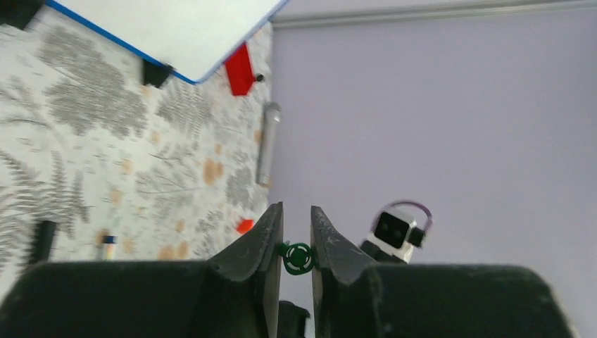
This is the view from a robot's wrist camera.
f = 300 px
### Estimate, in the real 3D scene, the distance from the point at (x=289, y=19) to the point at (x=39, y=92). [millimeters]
804

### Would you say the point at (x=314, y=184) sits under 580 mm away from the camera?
no

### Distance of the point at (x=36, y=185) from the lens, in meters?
0.232

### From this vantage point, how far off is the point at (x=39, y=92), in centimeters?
23.4

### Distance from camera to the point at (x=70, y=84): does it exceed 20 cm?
yes

